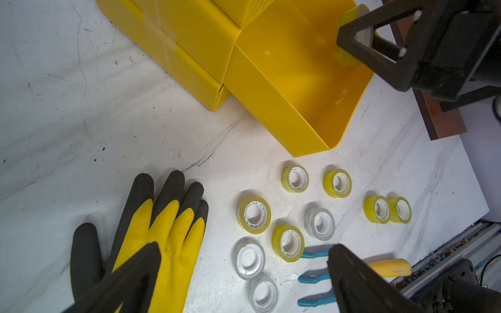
Question: Left or right: which way must the jaws travel to line up with the yellow-green tape roll at (287, 239)?
Answer: Relative to my fingers, the yellow-green tape roll at (287, 239) is on my right.

Question: How far from the tips of my gripper is the glove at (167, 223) in millimeters?
Answer: Straight-line range from the fingertips to the glove: 147 mm.

Question: L/R offset to the yellow-tinted roll at (400, 212) from the tips in millimeters?
Answer: I need to move sideways to line up with the yellow-tinted roll at (400, 212), and the move is 313 mm right.

Question: Forward gap along the tool axis between gripper tips and the yellow-tinted roll at (400, 212) in millimeters?
Answer: The approach-axis offset between the TCP and the yellow-tinted roll at (400, 212) is 205 mm.

Question: distance from camera to the yellow-green tape roll at (287, 239) in millimeters?
Answer: From where the picture was taken, the yellow-green tape roll at (287, 239) is about 277 mm away.

